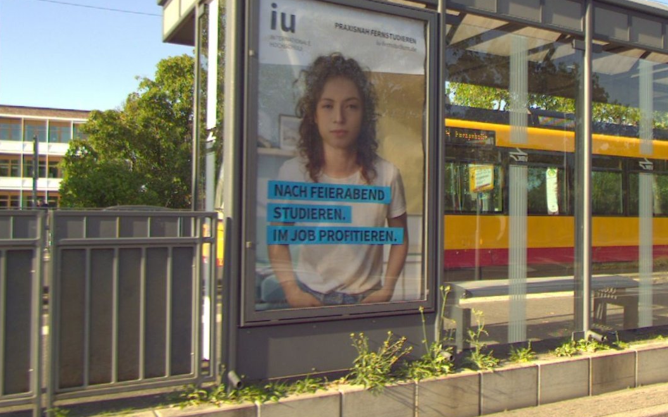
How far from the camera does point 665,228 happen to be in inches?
579

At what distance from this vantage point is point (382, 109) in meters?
3.87

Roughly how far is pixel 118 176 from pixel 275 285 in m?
27.0

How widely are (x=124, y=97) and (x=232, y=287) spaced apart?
1343 inches

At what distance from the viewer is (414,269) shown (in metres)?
3.97

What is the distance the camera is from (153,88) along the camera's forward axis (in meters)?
32.8

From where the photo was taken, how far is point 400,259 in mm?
3892

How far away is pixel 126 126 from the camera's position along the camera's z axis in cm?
3246

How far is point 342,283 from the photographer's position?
370 cm

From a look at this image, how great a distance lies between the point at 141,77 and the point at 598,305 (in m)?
33.6

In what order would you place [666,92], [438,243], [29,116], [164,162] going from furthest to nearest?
[29,116] > [164,162] > [666,92] > [438,243]

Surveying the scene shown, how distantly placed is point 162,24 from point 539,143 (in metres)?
9.73

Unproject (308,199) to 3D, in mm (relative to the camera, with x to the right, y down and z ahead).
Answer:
(-151, -49, 3638)

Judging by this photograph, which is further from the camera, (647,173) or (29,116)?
(29,116)

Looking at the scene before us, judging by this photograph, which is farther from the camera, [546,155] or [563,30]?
[546,155]

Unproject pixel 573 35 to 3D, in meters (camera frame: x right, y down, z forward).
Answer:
(1.84, -1.28, 4.73)

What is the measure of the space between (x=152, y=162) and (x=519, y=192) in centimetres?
3327

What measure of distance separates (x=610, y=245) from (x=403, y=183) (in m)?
11.5

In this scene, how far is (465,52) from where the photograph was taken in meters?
6.27

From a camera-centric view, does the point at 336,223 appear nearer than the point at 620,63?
Yes

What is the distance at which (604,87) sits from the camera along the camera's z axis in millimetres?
7391

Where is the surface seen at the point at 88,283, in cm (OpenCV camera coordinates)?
(-118, 34, 303)

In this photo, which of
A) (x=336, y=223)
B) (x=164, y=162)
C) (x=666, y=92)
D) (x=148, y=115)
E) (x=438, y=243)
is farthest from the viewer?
(x=164, y=162)
